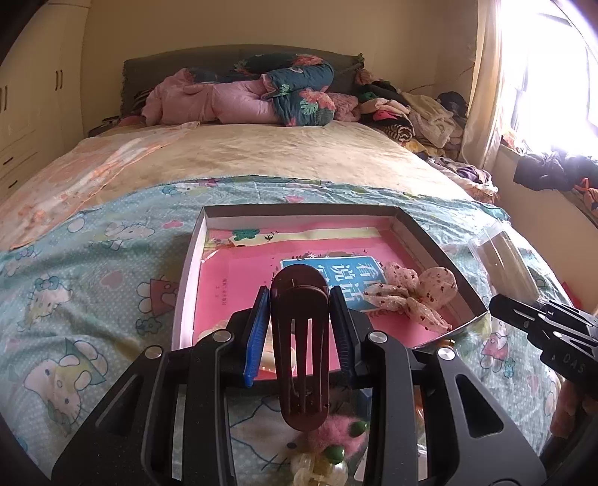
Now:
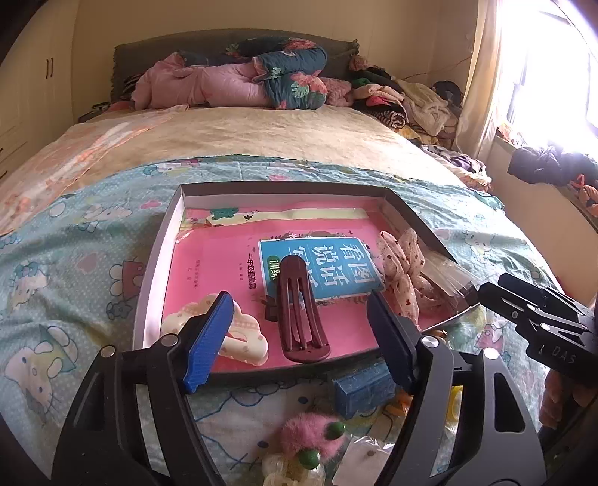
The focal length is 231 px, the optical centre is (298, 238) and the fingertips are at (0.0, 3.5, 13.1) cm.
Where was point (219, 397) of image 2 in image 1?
[252, 404]
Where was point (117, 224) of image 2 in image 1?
[142, 243]
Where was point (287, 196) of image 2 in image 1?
[304, 217]
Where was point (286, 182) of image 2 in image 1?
[303, 205]
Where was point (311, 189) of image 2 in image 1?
[326, 211]
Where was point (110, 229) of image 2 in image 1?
[135, 248]
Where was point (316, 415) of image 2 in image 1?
[340, 416]
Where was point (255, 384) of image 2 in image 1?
[283, 392]
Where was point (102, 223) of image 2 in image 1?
[126, 242]
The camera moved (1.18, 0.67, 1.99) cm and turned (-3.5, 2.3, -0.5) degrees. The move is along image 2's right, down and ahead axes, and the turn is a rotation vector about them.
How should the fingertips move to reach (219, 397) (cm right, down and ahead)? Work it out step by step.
In image 1: (252, 404)
Lens distortion: too large to triangulate
Depth ≈ 11.8 cm
Right of the camera ≈ -5.2 cm
Down from the camera ≈ 10.4 cm
From the fingertips = (right, down, depth) - fingertips = (-5.2, 10.4, 11.8) - (0.0, 3.5, 13.1) = (-5.2, 6.9, -1.3) cm
If I closed now, would that point be between the fingertips? no
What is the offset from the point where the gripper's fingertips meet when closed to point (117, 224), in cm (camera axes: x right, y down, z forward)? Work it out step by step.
In image 1: (142, 243)
Lens distortion: too large to triangulate
Depth ≈ 21.7 cm
Right of the camera ≈ -22.1 cm
Down from the camera ≈ -1.7 cm
From the fingertips = (right, down, depth) - fingertips = (-22.1, -1.7, 21.7) - (0.0, 3.5, 13.1) = (-22.1, -5.2, 8.6) cm
If I closed now, would that point be between the fingertips? no
